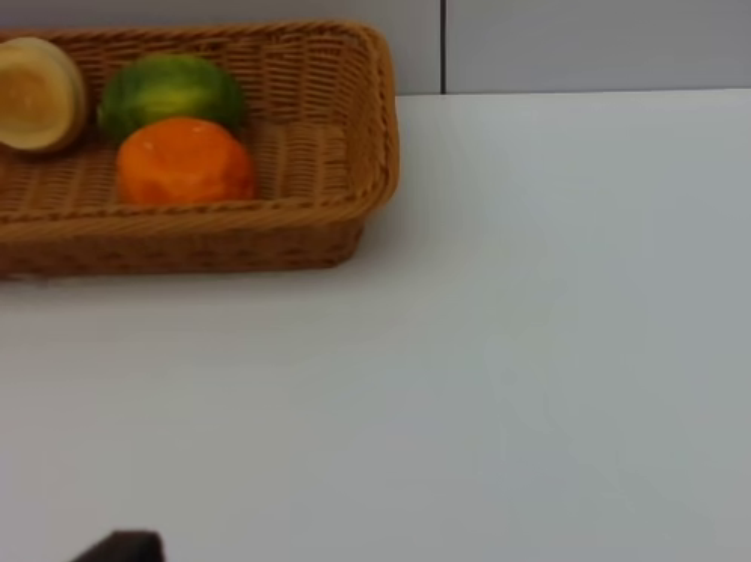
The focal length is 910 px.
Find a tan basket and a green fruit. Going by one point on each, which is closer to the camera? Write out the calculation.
Tan basket: at (320, 134), depth ≈ 61.9 cm
Green fruit: at (166, 85), depth ≈ 54.4 cm
Comparison: 54.4 < 61.9
Answer: green fruit
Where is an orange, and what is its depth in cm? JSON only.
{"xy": [178, 160], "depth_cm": 50.2}
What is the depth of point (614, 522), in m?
0.427
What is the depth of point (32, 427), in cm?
45.8
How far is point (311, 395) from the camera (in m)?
0.476
